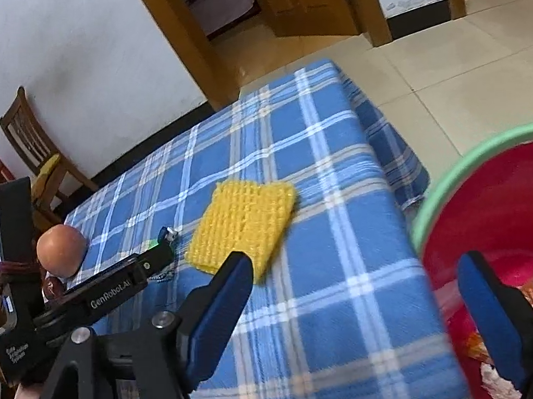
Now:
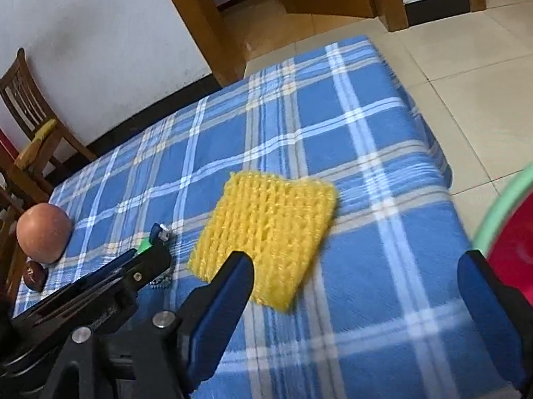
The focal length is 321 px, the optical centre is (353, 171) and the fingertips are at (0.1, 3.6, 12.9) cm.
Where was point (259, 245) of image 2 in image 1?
[238, 235]
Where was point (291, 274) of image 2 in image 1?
[260, 252]
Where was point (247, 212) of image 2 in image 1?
[229, 211]
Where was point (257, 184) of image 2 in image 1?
[236, 189]
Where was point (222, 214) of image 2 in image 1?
[210, 215]
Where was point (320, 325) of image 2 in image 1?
[285, 293]
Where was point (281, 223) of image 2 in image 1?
[254, 216]
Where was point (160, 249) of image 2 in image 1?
[166, 248]
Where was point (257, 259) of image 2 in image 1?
[237, 245]
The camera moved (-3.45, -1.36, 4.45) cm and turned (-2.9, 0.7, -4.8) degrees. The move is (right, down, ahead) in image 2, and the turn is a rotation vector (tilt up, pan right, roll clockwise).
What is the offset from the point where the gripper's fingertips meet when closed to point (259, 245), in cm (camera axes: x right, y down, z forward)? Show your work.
Match in image 1: (238, 235)
Lens distortion: small
With the camera's turn undone = (238, 235) rotated by (2.9, -0.7, 4.8) degrees = (230, 209)
Shift in y = 209 - 245 = -36 px
Pixels from centre = 209 - 171 = 38 px
Depth = (focal length * move down - pixels from centre * move ahead) / shift = (321 * (-1.36) - 38 * 4.45) / (-36) = (-436.56 - 169.1) / (-36) = -605.66 / (-36) = 16.8 cm
Right of the camera ≈ -5.1 cm
Down from the camera ≈ 4.1 cm
Offset = (right, down, depth) - fingertips = (-5.1, 4.1, 16.8) - (0.1, 3.6, 12.9) = (-5.2, 0.5, 3.9) cm
Would the fingertips close on that exact spot? no
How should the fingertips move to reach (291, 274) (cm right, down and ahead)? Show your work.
Match in image 1: (260, 252)
Lens distortion: small
With the camera's turn undone = (260, 252) rotated by (2.9, -0.7, 4.8) degrees = (251, 227)
Shift in y = 227 - 274 = -47 px
Pixels from centre = 227 - 171 = 56 px
Depth = (focal length * move down - pixels from centre * move ahead) / shift = (321 * (-1.36) - 56 * 4.45) / (-47) = (-436.56 - 249.2) / (-47) = -685.76 / (-47) = 14.6 cm
Right of the camera ≈ -2.9 cm
Down from the camera ≈ 4.9 cm
Offset = (right, down, depth) - fingertips = (-2.9, 4.9, 14.6) - (0.1, 3.6, 12.9) = (-3.0, 1.3, 1.7) cm
Would the fingertips close on that exact spot? maybe
